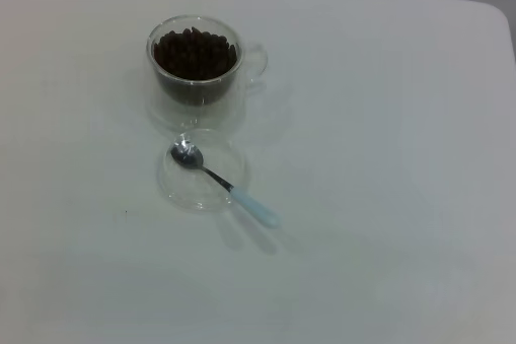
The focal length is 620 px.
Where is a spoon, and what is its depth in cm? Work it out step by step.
Location: (186, 152)
Edge pixels: (173, 143), (272, 228)
Size in the image = √((272 - 173)² + (228 - 143)²) = 130 px
Physical size ≈ 12.6 cm
Distance = focal length · physical size / size in the image = 620 · 12.6 / 130 = 60.1 cm
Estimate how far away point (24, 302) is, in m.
0.493
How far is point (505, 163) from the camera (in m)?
0.598
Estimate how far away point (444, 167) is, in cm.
59.2
